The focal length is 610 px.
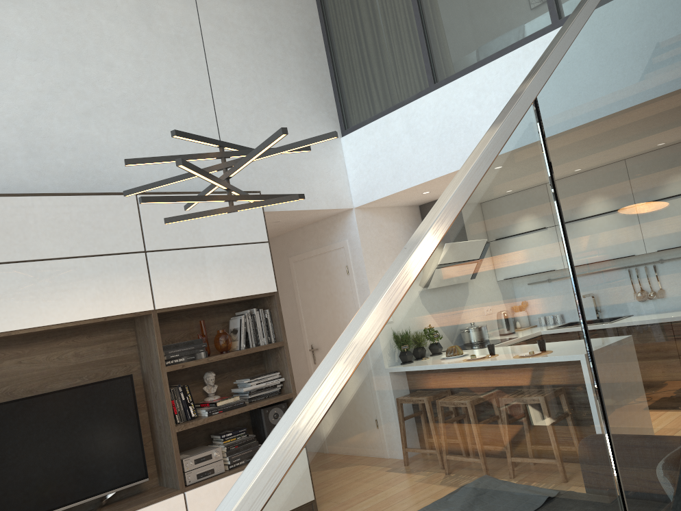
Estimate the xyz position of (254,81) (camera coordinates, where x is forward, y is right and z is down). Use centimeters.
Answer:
(534, -76, -153)

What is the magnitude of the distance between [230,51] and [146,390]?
2915 mm

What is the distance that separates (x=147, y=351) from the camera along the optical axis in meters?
4.08

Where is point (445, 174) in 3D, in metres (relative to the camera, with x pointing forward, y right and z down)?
(5.01, 0.87, -0.67)

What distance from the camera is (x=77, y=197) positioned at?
3.79m

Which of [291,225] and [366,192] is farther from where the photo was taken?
[291,225]

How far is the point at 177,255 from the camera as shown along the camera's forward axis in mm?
4162

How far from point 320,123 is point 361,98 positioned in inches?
17.7

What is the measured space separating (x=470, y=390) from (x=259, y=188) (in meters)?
4.55

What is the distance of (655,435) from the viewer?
1038 millimetres

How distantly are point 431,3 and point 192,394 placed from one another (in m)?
3.65

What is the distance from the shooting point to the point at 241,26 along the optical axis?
5.36 m

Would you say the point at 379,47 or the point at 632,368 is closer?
the point at 632,368

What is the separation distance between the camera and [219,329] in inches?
183

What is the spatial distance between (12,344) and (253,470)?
3.72 m

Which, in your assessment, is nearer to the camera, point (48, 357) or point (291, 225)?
point (48, 357)

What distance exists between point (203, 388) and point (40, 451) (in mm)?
1148

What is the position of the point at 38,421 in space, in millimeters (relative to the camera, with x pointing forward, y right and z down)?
(3591, -1785, 983)

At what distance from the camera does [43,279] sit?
11.7 ft

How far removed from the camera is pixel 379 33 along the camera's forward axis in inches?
216

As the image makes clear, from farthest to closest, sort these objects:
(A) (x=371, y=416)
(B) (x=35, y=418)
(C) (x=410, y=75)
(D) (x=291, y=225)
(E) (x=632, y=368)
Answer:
(D) (x=291, y=225) → (C) (x=410, y=75) → (B) (x=35, y=418) → (E) (x=632, y=368) → (A) (x=371, y=416)

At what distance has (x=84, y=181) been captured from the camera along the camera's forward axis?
4185mm

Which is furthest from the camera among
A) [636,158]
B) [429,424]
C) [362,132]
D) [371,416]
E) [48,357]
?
[362,132]
